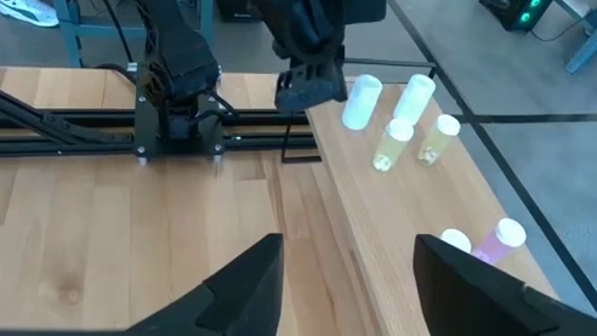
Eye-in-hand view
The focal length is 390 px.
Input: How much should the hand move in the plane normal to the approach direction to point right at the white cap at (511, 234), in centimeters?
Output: 17.4 centimeters to the right / 11.1 centimeters down
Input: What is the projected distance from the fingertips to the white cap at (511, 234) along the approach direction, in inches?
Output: 8.9 inches
